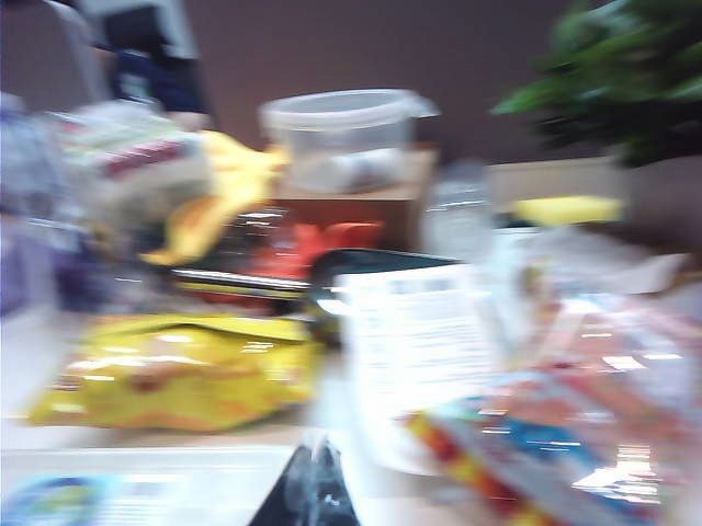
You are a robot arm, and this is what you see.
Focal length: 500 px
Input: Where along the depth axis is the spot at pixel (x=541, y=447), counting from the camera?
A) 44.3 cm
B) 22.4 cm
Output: B)
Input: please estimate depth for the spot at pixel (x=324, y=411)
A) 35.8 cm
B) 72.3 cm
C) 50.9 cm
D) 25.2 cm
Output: A)
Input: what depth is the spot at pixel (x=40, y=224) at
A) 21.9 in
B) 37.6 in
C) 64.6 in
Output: A)
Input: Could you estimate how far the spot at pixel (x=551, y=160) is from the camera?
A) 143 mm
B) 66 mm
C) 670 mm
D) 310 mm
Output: C)
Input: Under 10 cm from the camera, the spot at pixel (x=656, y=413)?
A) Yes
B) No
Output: B)
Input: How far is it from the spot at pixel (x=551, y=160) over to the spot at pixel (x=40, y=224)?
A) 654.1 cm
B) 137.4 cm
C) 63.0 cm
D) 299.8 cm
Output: C)
